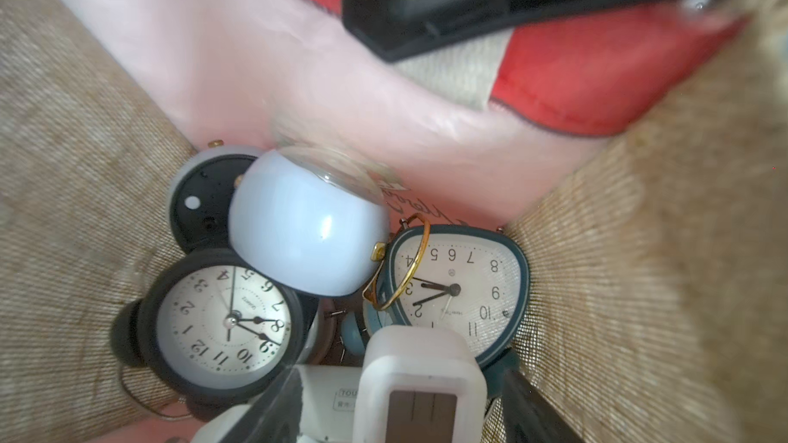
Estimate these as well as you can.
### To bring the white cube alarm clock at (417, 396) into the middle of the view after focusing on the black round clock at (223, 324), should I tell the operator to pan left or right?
Right

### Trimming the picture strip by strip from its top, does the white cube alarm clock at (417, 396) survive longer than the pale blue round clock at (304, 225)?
Yes

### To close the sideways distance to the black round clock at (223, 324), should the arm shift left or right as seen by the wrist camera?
Left

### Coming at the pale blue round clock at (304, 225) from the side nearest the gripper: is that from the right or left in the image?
Right

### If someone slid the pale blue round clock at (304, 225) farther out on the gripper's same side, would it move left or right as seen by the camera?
Left

